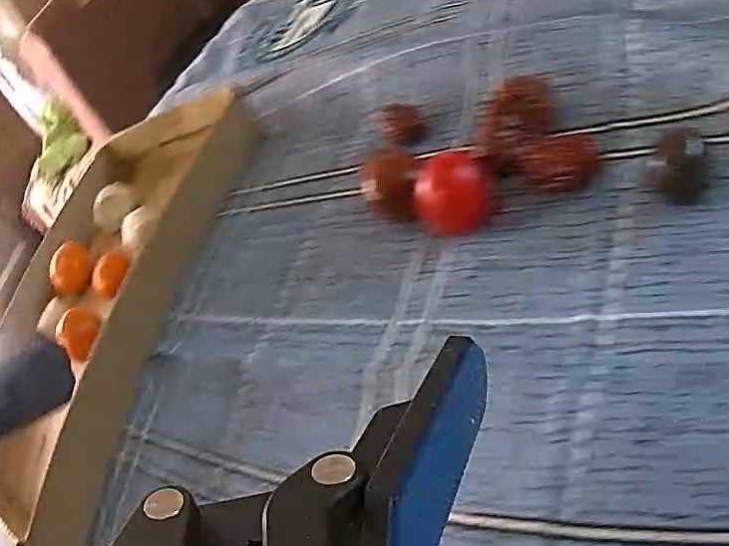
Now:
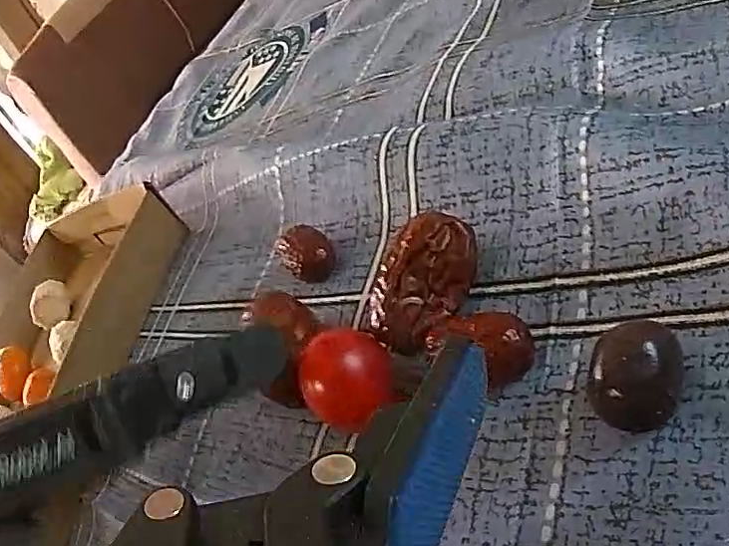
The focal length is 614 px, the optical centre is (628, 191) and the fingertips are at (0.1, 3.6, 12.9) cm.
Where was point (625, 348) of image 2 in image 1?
[676, 139]
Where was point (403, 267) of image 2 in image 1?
[501, 112]
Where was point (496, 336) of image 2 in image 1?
[577, 150]
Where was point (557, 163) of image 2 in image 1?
[613, 50]
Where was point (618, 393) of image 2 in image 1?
[671, 169]
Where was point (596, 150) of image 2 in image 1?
[642, 41]
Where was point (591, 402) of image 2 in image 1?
[647, 188]
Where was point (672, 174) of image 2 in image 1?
[699, 51]
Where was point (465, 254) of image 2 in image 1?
[550, 105]
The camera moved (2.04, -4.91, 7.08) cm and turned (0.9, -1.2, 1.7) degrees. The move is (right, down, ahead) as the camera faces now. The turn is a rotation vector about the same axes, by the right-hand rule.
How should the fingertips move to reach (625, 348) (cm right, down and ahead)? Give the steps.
Match in image 1: (676, 139)
Lens distortion: small
Corrected for the turn = (676, 139) rotated by (-0.9, 1.2, -1.7) degrees = (687, 147)
Shift in y = 147 - 348 = -201 px
Pixels from centre = 147 - 191 = -44 px
Depth = (focal length · move down - pixels from centre · move ahead) / shift = (614 · (-4.91) - (-44) · 7.08) / (-201) = (-3014.74 - (-311.52)) / (-201) = -2703.22 / (-201) = 13.4 cm
Right of the camera = (x - centre x) · depth / focal length = (625 - 628) · 13.4 / 614 = -0.1 cm
Down from the camera = (y - centre y) · depth / focal length = (348 - 191) · 13.4 / 614 = 3.4 cm
Offset = (right, down, depth) - fingertips = (-0.1, 3.4, 13.4) - (0.1, 3.6, 12.9) = (-0.2, -0.2, 0.5) cm
Would the fingertips close on that exact spot? yes
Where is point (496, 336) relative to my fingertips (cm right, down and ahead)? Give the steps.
Match in image 1: (577, 150)
Lens distortion: small
Corrected for the turn = (577, 150) rotated by (-0.9, 1.2, -1.7) degrees = (589, 161)
Shift in y = 161 - 336 = -175 px
Pixels from centre = 161 - 191 = -30 px
Depth = (focal length · move down - pixels from centre · move ahead) / shift = (614 · (-4.91) - (-30) · 7.08) / (-175) = (-3014.74 - (-212.4)) / (-175) = -2802.34 / (-175) = 16.0 cm
Right of the camera ≈ -3.6 cm
Down from the camera ≈ 3.9 cm
Offset = (right, down, depth) - fingertips = (-3.6, 3.9, 16.0) - (0.1, 3.6, 12.9) = (-3.7, 0.3, 3.1) cm
Would the fingertips close on that exact spot? no
